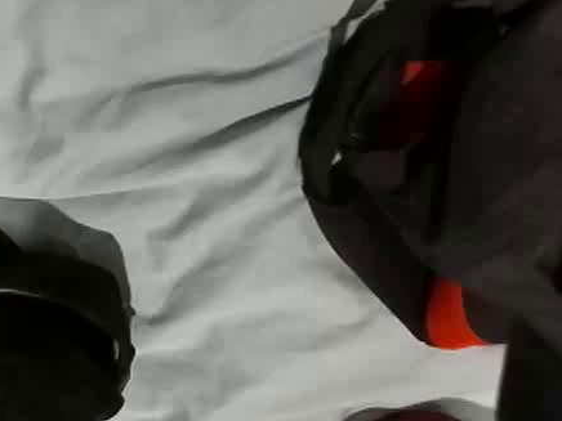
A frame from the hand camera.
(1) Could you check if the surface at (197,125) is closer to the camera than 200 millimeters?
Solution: no
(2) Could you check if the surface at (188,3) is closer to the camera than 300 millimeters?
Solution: no
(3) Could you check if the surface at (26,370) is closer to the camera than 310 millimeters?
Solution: no
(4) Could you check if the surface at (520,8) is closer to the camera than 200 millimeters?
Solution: no
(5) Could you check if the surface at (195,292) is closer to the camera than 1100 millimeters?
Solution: yes
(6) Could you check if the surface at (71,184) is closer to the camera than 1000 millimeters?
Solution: yes
